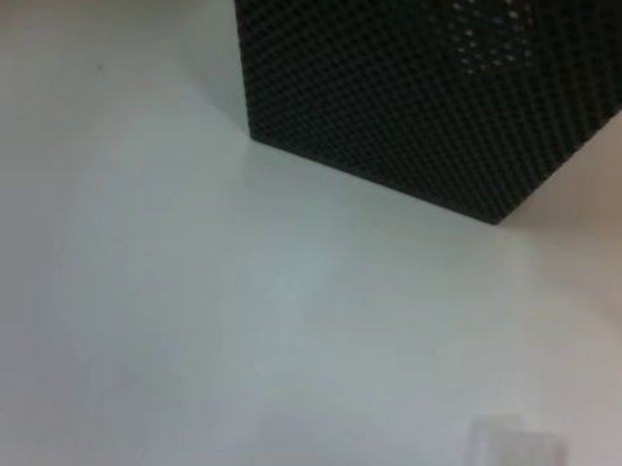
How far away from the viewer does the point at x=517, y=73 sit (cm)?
Around 13 cm.

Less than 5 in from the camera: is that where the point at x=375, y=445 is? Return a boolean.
False

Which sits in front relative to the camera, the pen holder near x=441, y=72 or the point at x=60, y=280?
The pen holder near x=441, y=72.

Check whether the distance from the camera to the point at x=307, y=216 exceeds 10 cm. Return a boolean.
True

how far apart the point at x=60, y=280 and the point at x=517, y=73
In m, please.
Around 0.12 m.

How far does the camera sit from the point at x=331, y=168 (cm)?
Around 21 cm.

